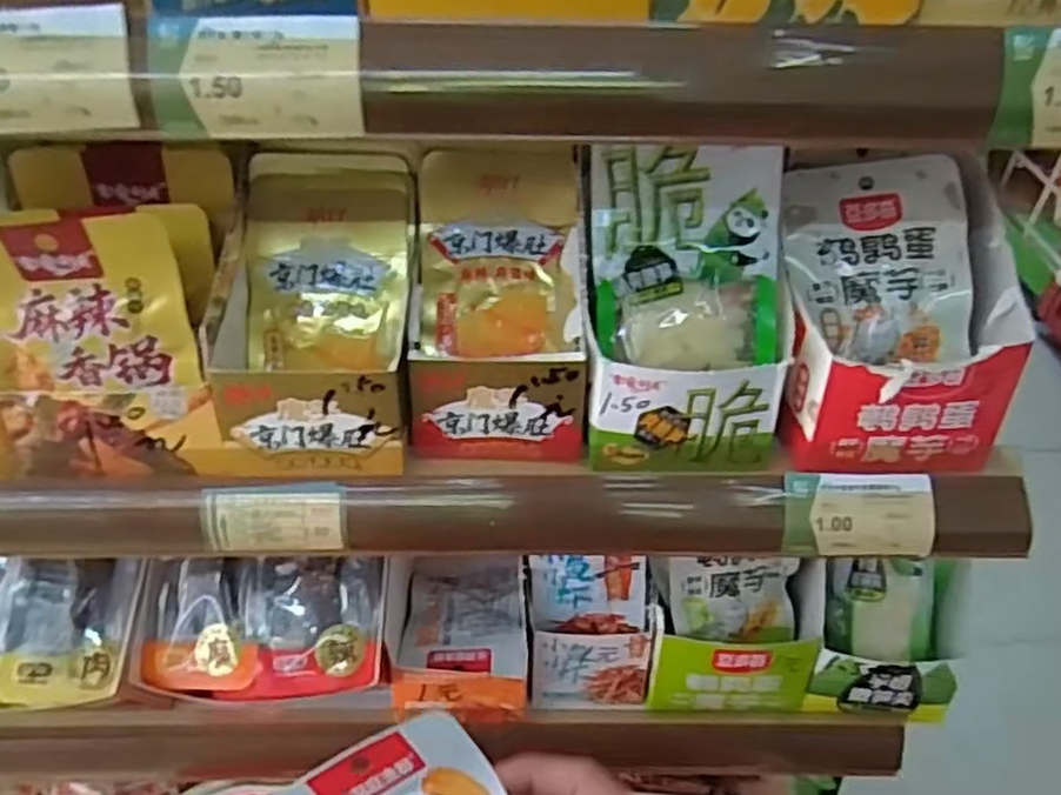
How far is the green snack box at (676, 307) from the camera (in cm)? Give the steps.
Edges: (688, 146), (688, 471)
True size ≈ 15.4 cm
Size in pixels = 471 − 146 = 325 px
Focal length ≈ 810 px
Depth = focal length × true size / size in pixels = 810 × 15.4 / 325 = 38.4 cm
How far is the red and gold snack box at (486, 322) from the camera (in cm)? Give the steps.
Edges: (494, 148), (494, 459)
True size ≈ 15.7 cm
Size in pixels = 459 − 148 = 311 px
Depth = focal length × true size / size in pixels = 810 × 15.7 / 311 = 40.9 cm
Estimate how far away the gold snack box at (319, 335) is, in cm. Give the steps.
Edges: (309, 151), (294, 477)
True size ≈ 16.1 cm
Size in pixels = √((309 − 294)² + (477 − 151)²) = 326 px
Depth = focal length × true size / size in pixels = 810 × 16.1 / 326 = 40.0 cm
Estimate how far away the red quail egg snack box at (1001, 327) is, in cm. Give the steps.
Edges: (958, 152), (958, 473)
True size ≈ 16.1 cm
Size in pixels = 473 − 152 = 321 px
Depth = focal length × true size / size in pixels = 810 × 16.1 / 321 = 40.6 cm
